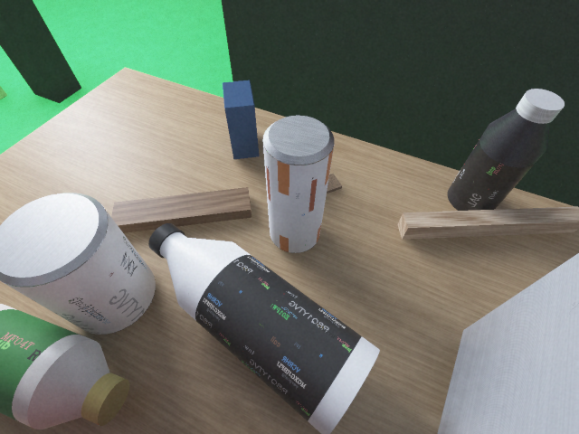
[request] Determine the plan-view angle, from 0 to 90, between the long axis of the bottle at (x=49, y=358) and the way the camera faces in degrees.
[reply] 72
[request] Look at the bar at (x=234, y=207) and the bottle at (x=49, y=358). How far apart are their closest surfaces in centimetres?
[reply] 10.1
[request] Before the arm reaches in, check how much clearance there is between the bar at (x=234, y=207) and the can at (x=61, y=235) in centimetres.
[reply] 3.4
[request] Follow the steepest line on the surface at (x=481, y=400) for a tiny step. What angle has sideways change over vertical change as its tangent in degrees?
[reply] 0
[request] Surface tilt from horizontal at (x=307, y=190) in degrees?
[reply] 90
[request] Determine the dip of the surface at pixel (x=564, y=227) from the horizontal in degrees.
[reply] 90
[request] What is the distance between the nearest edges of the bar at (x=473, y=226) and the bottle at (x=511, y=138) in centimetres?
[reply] 0.5
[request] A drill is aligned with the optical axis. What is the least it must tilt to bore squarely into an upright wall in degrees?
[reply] 54
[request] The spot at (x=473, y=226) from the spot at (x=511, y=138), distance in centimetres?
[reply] 9.1
